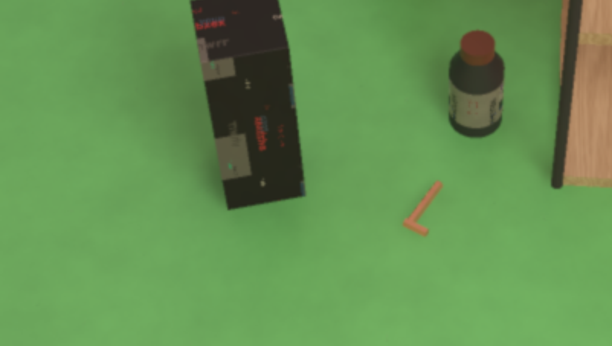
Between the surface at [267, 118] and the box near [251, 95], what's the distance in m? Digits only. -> 0.03
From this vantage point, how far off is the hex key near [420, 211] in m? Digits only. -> 1.31
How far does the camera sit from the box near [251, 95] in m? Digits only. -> 1.21
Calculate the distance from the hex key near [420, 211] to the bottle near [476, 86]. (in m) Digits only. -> 0.12
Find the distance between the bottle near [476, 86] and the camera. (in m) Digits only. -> 1.30
